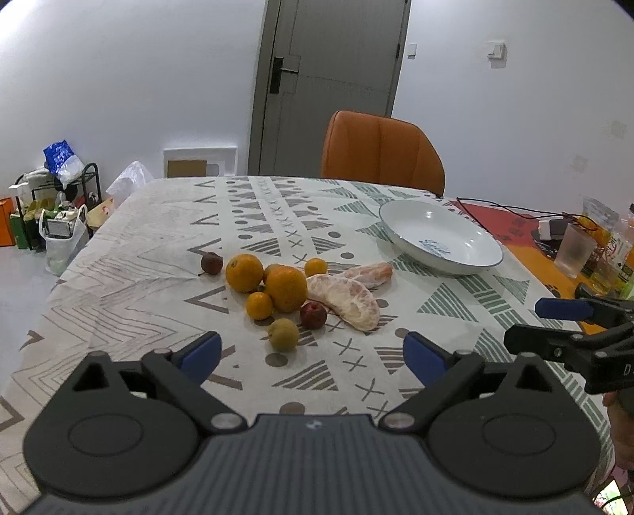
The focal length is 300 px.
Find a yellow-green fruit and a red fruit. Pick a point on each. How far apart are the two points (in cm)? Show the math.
Yellow-green fruit: at (282, 334), depth ≈ 22.9 cm
Red fruit: at (313, 314), depth ≈ 25.7 cm
Gap in the image plane ≈ 2.7 cm
Depth gap = 25.7 - 22.9 = 2.8 cm
Total distance = √(gap in the image plane² + depth gap²) = √(2.7² + 2.8²) = 3.9 cm
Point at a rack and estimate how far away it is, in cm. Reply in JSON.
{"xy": [90, 176], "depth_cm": 132.5}
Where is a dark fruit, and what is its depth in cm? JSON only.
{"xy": [211, 262], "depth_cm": 29.9}
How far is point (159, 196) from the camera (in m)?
0.461
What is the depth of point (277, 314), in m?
0.271
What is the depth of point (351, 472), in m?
0.044
